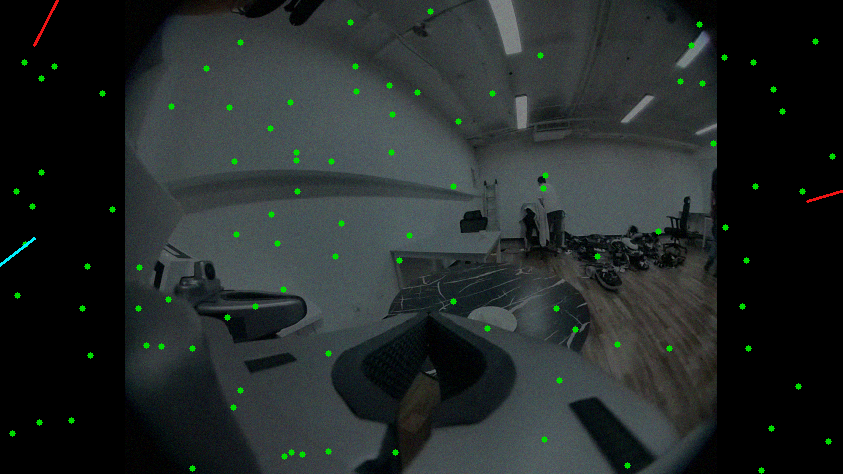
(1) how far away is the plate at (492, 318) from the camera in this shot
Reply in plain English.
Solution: Roughly 0.41 m from the viewpoint.
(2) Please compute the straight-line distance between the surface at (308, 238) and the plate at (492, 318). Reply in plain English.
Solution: Close to 1.19 m.
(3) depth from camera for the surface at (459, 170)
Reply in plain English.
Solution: I'd estimate 3.01 m.
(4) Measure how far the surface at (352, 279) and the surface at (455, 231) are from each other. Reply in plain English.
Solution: Around 2.19 m.
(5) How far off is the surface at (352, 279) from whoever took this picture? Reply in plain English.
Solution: Somewhere near 1.23 m.
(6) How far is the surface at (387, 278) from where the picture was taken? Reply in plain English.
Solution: The camera is 1.55 m from the surface at (387, 278).
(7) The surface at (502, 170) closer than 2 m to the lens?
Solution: No
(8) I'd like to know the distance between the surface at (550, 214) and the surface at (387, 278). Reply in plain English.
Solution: Just about 3.24 m.
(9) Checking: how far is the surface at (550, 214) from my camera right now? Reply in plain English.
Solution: Roughly 2.45 m.
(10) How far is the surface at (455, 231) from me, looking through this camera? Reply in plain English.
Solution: About 2.95 m.
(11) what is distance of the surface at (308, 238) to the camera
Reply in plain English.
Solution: That's 0.95 m.
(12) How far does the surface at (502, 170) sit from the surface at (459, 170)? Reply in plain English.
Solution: Best guess: 1.93 m.
